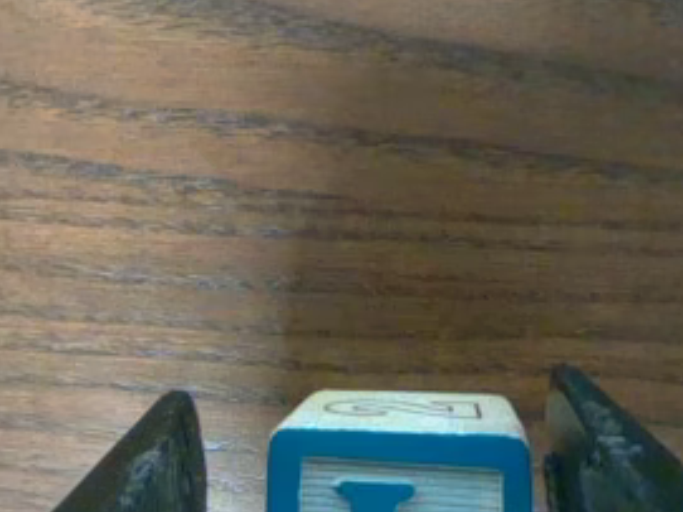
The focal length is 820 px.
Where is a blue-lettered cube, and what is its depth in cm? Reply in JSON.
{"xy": [399, 465], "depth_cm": 8.2}
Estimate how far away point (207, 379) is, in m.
0.13
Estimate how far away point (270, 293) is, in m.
0.13
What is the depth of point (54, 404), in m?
0.13
